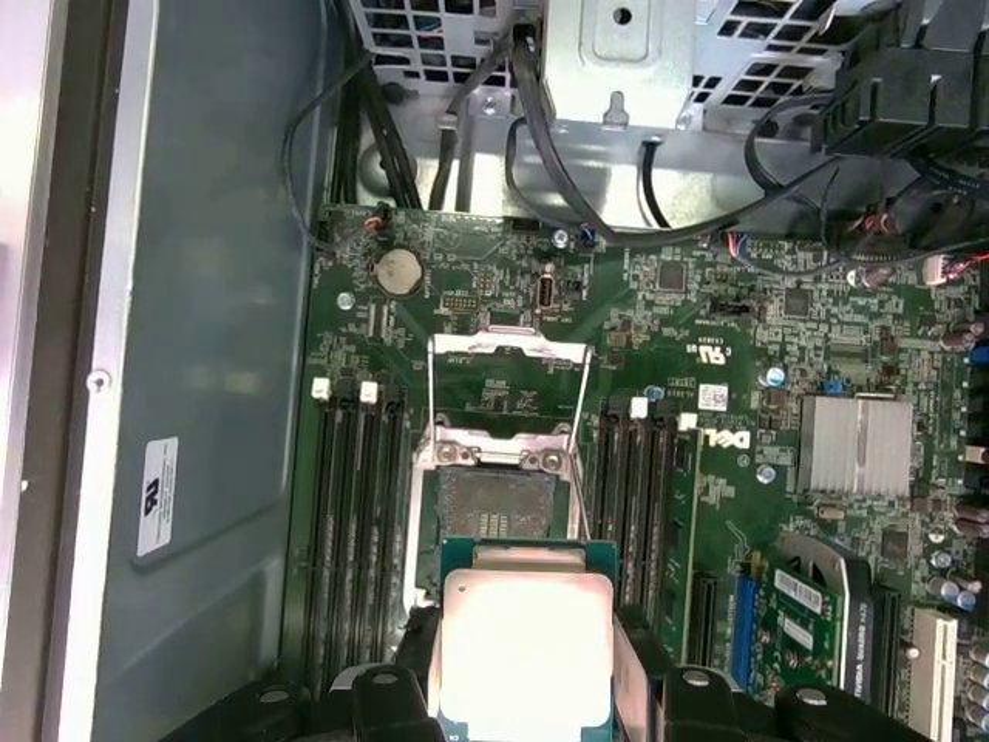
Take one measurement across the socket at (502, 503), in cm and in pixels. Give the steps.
Real size ≈ 5.2 cm
Endpoints: (438, 503), (557, 503)
Size in the image = 557 - 438 = 119 px
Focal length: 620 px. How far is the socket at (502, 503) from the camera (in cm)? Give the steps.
Depth = focal length × real size / size in the image = 620 × 5.2 / 119 = 27.1 cm
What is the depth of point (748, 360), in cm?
27.7
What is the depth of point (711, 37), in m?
0.235
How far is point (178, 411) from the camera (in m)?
0.173
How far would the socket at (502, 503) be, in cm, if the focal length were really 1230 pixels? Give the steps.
Depth = focal length × real size / size in the image = 1230 × 5.2 / 119 = 53.7 cm
